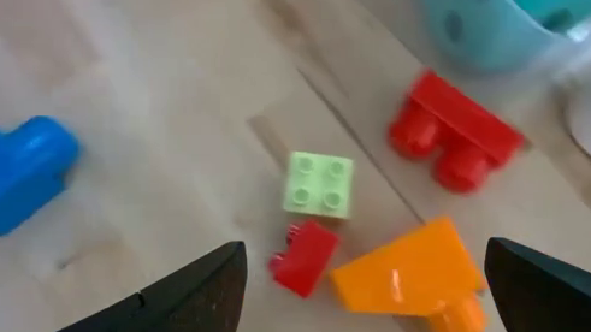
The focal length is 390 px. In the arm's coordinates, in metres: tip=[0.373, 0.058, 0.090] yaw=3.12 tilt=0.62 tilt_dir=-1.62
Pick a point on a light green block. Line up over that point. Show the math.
Light green block: pixel (319, 183)
Spot straight below the gripper: (360, 276)
Gap right in the picture ≈ -0.019 m
Gap up in the picture ≈ 0.047 m
Picture right, in the arm's axes = (cos(yaw), sin(yaw)) = (cos(3.12), sin(3.12)) = (-1.000, 0.022)
Picture up, in the arm's axes = (-sin(yaw), cos(yaw)) = (-0.022, -1.000)
Move = gap right × picture right + gap up × picture up = -0.019 × (-1.000, 0.022) + 0.047 × (-0.022, -1.000) = (0.018, -0.047) m
Goal = tip + move = (0.373, 0.058) + (0.018, -0.047) = (0.391, 0.011) m
Length of the move = √(0.018² + (-0.047)²) = 0.050 m
Already lined up (within 0.02 m)? 0.050 ≥ 0.02, so no
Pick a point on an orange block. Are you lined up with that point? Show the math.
Orange block: pixel (406, 277)
Spot straight below the gripper: (360, 276)
Gap right in the picture ≈ 0.021 m
Gap up in the picture ≈ 0.000 m
Picture right, in the arm's axes = (cos(yaw), sin(yaw)) = (cos(3.12), sin(3.12)) = (-1.000, 0.022)
Picture up, in the arm's axes = (-sin(yaw), cos(yaw)) = (-0.022, -1.000)
Move = gap right × picture right + gap up × picture up = 0.021 × (-1.000, 0.022) + 0.000 × (-0.022, -1.000) = (-0.021, 0.000) m
Goal = tip + move = (0.373, 0.058) + (-0.021, 0.000) = (0.352, 0.058) m
Length of the move = √((-0.021)² + 0.000²) = 0.021 m
Lined up (within 0.02 m)? 0.021 ≥ 0.02, so no
